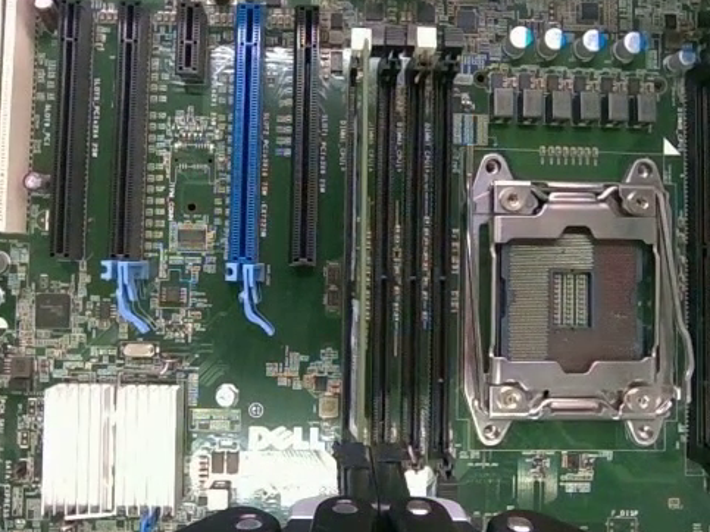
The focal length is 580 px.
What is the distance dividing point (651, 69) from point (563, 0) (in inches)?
1.63

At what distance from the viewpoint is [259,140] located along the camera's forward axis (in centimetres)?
20.1

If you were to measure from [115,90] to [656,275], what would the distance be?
0.20 meters

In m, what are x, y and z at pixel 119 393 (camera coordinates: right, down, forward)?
(-0.079, 0.043, 0.194)

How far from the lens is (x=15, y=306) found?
0.653 ft

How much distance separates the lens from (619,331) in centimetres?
20.8

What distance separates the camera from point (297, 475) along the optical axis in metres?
0.20

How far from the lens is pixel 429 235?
0.21m

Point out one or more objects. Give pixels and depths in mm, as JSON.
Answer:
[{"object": "ram", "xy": [360, 240], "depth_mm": 202}]

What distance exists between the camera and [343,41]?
0.21 metres

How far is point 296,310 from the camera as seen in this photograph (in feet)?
0.67

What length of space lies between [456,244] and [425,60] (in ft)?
0.21

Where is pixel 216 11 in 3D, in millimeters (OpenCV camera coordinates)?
(-50, -92, 205)

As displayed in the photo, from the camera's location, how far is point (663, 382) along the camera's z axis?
208mm

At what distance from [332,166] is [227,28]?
0.06m
